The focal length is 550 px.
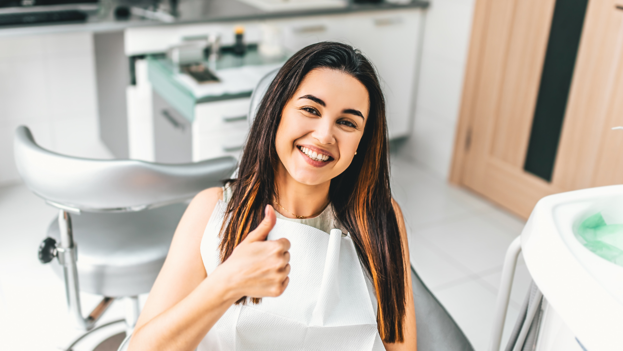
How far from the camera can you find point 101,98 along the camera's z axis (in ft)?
9.40

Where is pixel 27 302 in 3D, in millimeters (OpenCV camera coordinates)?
(-1029, 459, 1996)

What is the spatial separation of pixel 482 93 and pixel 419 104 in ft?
1.58

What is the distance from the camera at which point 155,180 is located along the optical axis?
119 cm

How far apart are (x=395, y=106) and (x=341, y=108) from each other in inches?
92.1

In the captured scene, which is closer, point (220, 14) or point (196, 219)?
point (196, 219)

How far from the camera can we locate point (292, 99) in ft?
3.24

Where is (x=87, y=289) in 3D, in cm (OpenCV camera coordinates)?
(-55, 28, 135)

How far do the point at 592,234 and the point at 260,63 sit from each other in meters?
1.67

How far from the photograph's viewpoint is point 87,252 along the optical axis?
1.34 m

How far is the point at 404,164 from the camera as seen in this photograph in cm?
338

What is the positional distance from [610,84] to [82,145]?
8.47 ft

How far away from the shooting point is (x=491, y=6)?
2.73 metres

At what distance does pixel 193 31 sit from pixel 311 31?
2.00ft

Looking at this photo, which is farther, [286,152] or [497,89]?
[497,89]

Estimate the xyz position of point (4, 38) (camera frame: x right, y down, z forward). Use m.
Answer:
(-1.41, -0.63, 2.53)

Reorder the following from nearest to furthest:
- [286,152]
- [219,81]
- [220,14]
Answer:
[286,152] → [219,81] → [220,14]

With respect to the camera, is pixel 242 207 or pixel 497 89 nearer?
pixel 242 207

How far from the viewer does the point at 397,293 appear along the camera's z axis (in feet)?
3.59

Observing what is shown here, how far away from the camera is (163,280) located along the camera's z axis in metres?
0.99

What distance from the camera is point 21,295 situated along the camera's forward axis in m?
2.03

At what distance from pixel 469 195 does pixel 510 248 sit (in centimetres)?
196

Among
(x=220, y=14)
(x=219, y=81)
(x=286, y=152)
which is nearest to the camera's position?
(x=286, y=152)
